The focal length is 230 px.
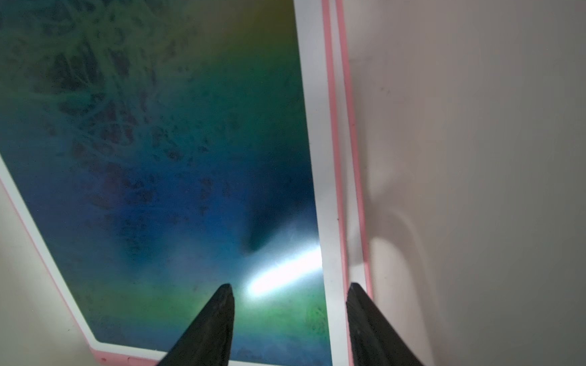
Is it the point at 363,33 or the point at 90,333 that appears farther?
the point at 90,333

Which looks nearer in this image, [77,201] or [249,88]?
[249,88]

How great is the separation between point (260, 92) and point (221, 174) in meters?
0.04

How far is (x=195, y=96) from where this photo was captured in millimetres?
88

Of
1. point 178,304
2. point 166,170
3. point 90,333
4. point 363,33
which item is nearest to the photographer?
point 363,33

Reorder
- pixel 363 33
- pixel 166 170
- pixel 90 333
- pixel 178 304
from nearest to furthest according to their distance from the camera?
pixel 363 33 < pixel 166 170 < pixel 178 304 < pixel 90 333

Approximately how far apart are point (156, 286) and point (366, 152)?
136mm

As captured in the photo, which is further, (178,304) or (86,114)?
(178,304)

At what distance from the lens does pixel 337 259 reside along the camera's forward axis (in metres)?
0.11

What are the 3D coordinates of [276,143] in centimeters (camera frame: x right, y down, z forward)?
(-0.7, -1.5, 9.2)

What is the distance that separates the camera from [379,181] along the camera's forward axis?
9.9cm

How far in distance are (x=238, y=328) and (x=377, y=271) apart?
0.279ft

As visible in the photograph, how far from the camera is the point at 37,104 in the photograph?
0.325ft

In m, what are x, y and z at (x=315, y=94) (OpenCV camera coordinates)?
(0.008, -0.031, 0.084)

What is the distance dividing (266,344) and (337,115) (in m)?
0.13

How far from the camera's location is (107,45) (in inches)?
3.34

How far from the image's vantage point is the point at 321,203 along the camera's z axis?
100 millimetres

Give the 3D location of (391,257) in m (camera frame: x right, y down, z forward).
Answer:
(0.047, 0.033, 0.110)

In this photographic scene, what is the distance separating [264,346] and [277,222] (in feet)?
0.26

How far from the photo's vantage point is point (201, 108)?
0.09m

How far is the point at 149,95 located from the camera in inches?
3.54

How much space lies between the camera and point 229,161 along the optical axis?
97 millimetres

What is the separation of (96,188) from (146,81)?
0.06m
